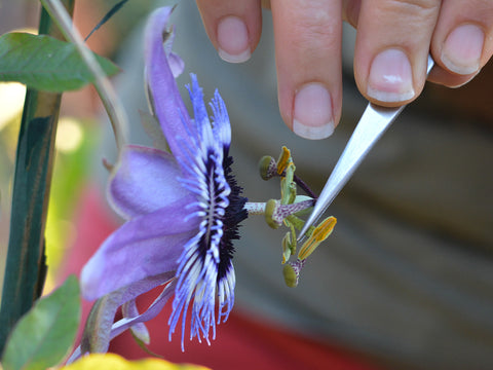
Measured from the camera, the metal tweezers is 204 millimetres away.
From the viewpoint of this photo, the purple passion flower is 177 millimetres away.
The actual distance between the purple passion flower at (167, 214) and the purple petal at (165, 85) is close to 27 millimetres.
